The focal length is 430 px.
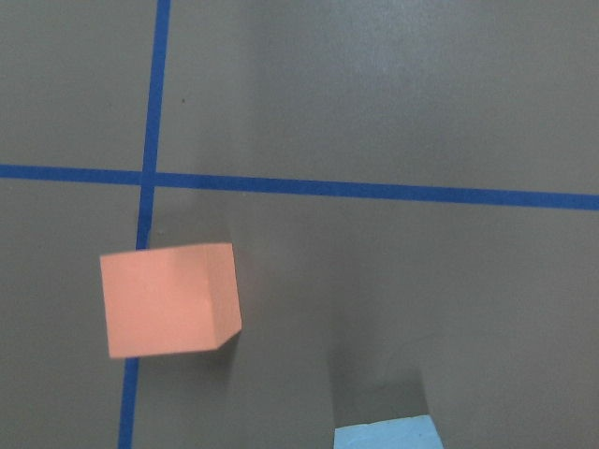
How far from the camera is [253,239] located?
0.294 meters

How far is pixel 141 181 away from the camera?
0.996 ft

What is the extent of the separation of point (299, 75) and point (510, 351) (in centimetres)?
22.7

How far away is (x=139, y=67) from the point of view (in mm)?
306

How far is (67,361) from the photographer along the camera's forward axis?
30.5 cm

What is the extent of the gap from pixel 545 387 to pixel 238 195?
0.234 meters

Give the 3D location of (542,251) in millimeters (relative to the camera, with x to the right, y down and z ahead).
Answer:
(154, 18, 274)

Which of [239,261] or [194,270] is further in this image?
[239,261]

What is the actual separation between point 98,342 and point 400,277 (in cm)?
21.4

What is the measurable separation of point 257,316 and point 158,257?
0.280 feet

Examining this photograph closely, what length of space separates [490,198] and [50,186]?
0.305m

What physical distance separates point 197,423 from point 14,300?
15.9 cm

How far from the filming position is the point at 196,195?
299 mm

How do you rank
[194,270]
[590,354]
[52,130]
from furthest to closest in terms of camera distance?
[52,130], [590,354], [194,270]

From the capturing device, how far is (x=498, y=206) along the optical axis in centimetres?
27.8

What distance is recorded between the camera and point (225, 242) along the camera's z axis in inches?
11.65

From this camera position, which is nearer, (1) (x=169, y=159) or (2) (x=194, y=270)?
(2) (x=194, y=270)

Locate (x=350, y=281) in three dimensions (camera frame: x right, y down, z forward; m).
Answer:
(0.034, 0.039, 0.286)

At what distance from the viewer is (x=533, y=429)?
27.1 centimetres

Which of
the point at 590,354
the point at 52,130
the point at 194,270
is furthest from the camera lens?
the point at 52,130

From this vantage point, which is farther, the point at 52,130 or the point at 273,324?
the point at 52,130

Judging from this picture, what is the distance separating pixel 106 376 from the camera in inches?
11.90

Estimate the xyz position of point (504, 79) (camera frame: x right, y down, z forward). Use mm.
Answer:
(133, -94, 280)
